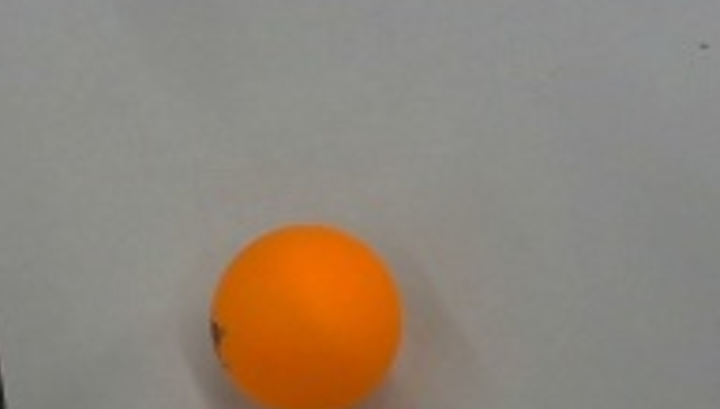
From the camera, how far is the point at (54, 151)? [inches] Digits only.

8.8

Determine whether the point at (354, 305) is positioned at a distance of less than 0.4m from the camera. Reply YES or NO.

YES

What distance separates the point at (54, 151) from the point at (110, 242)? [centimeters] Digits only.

3.5

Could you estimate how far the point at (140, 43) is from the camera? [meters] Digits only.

0.246

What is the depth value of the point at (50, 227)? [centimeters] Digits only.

20.9

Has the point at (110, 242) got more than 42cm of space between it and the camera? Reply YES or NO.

NO

